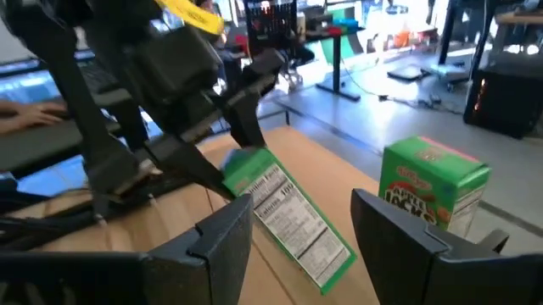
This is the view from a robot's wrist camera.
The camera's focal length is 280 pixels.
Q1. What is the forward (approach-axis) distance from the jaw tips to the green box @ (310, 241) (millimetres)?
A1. The green box @ (310, 241) is 76 millimetres ahead.

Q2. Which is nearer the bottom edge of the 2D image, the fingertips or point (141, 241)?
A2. Point (141, 241) is nearer the bottom of the 2D image than the fingertips.

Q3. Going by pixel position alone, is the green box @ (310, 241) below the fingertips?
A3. Yes.

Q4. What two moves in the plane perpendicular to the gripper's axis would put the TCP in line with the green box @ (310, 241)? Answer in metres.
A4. Move the gripper 0.015 metres right and 0.080 metres down.

